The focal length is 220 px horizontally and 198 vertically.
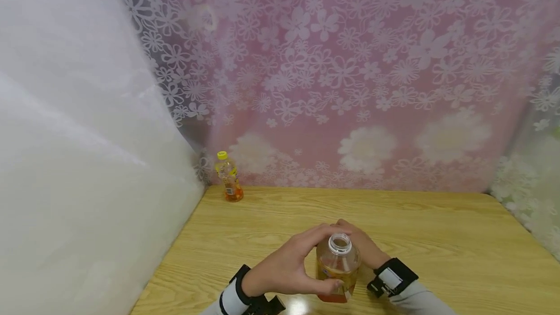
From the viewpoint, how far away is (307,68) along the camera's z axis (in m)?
0.551

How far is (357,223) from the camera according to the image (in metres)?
0.670

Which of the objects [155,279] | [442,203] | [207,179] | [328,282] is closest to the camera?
[328,282]

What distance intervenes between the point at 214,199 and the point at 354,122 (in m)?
0.570

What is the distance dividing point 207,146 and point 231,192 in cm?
19.7

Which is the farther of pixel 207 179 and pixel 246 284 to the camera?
pixel 207 179

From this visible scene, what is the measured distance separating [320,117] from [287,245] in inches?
16.88

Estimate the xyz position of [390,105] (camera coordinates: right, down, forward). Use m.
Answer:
(0.301, -0.158, 0.595)

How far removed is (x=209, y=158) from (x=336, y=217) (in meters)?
0.499

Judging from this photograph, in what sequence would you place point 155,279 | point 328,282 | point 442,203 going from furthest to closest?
point 442,203
point 155,279
point 328,282

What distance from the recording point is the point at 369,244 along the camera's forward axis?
0.495 metres

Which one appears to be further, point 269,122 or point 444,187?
point 444,187

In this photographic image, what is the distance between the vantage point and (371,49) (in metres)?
0.515

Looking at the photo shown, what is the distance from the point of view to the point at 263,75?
58.7 centimetres

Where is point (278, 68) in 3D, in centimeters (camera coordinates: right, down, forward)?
(-0.5, -26.3, 57.6)

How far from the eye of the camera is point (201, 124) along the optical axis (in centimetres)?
69.5

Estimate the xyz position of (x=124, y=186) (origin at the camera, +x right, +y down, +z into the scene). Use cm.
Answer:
(-33.2, 6.9, 45.3)

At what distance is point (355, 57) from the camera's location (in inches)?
20.72

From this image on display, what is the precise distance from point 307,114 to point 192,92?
335 millimetres

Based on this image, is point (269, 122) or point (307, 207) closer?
point (269, 122)

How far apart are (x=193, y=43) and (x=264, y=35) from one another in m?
0.177

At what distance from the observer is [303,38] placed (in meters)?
0.516

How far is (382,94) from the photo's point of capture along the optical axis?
581mm
